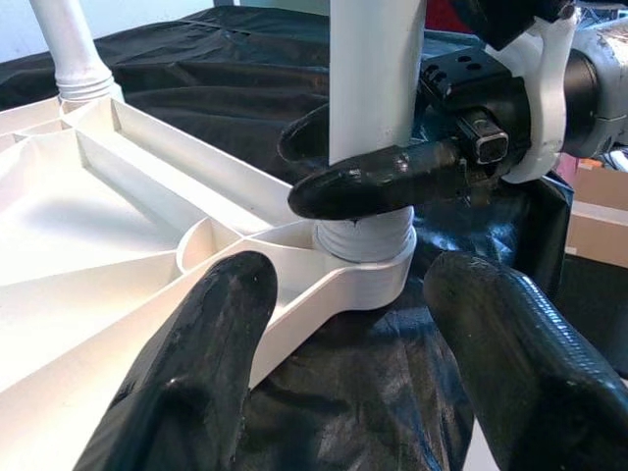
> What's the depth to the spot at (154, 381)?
About 0.058 meters.
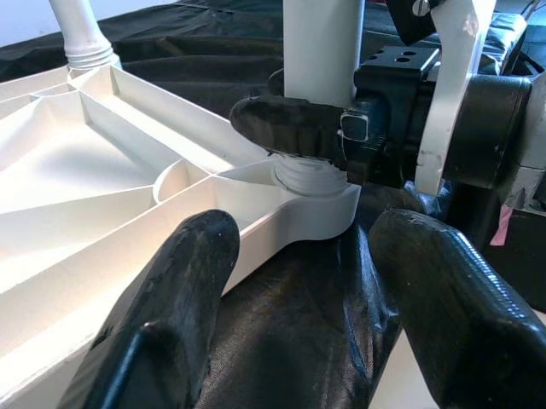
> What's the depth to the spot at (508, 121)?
About 0.121 meters.
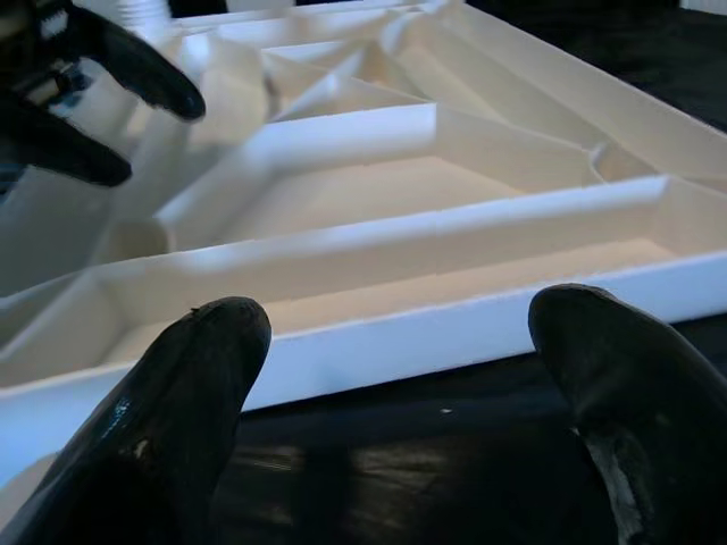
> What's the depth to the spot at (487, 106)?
About 0.305 meters.
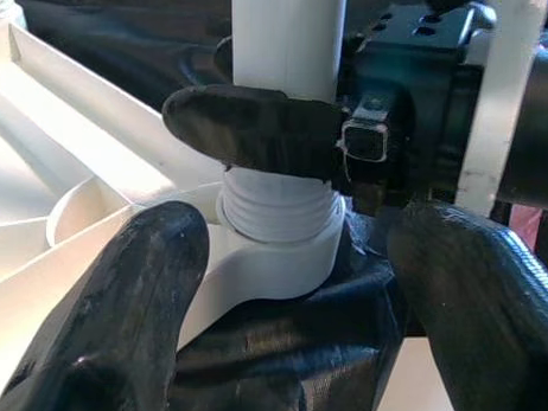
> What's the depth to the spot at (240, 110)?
About 0.146 meters.
